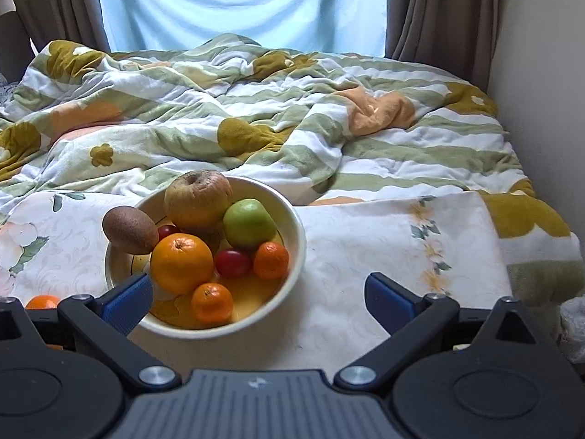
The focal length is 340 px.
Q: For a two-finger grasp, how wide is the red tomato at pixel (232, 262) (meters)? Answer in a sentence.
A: The red tomato at pixel (232, 262) is approximately 0.033 meters in width.
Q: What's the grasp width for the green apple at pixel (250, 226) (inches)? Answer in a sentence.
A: Edge to edge, the green apple at pixel (250, 226) spans 1.8 inches.
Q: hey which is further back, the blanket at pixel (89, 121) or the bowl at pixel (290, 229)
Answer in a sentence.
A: Checking the blanket at pixel (89, 121) against the bowl at pixel (290, 229), the farther from the camera turns out to be the blanket.
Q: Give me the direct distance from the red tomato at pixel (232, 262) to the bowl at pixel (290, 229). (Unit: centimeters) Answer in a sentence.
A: The Euclidean distance from the red tomato at pixel (232, 262) to the bowl at pixel (290, 229) measures 6.8 centimeters.
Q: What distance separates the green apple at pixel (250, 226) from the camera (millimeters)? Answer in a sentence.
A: The distance between the lens and the green apple at pixel (250, 226) is 311 millimeters.
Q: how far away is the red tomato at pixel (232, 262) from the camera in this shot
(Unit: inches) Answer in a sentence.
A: From the lens, the red tomato at pixel (232, 262) is about 12.0 inches away.
